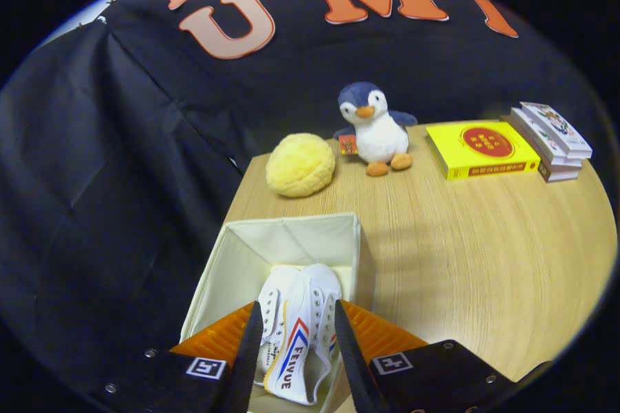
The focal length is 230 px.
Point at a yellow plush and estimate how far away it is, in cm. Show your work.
Location: (300, 167)
Endpoints: (266, 165), (334, 165)
Apparent size = 334 - 266 = 68 px
Real size: about 14.6 cm
Distance from the camera = focal length * real size / apparent size = 230 * 14.6 / 68 = 49.4 cm
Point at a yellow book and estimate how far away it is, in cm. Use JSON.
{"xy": [481, 149], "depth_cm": 34.0}
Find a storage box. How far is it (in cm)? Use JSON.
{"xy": [260, 246], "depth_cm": 33.4}
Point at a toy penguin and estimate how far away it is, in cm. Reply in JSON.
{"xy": [377, 129], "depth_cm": 40.8}
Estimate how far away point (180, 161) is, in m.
0.815
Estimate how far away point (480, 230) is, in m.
0.290
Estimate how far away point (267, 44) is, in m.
0.493
